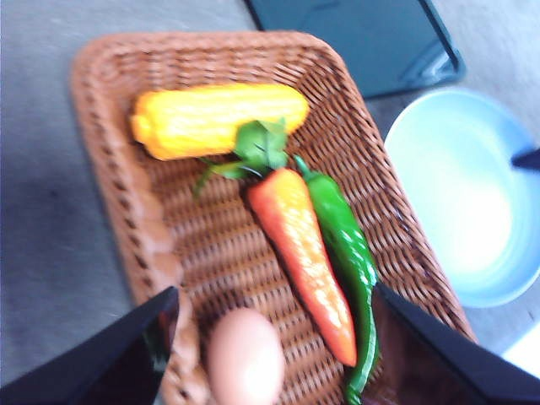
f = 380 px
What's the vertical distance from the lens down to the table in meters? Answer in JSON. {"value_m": 0.264}
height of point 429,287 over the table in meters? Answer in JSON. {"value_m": 0.055}
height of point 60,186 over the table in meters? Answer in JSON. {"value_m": 0.000}
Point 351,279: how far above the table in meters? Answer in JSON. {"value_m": 0.032}
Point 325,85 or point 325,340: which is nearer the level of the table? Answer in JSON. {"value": "point 325,340"}
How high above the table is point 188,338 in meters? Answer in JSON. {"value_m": 0.035}
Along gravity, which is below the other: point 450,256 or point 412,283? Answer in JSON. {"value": "point 450,256"}
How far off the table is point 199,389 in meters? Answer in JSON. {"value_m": 0.040}
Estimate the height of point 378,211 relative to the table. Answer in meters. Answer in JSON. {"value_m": 0.046}
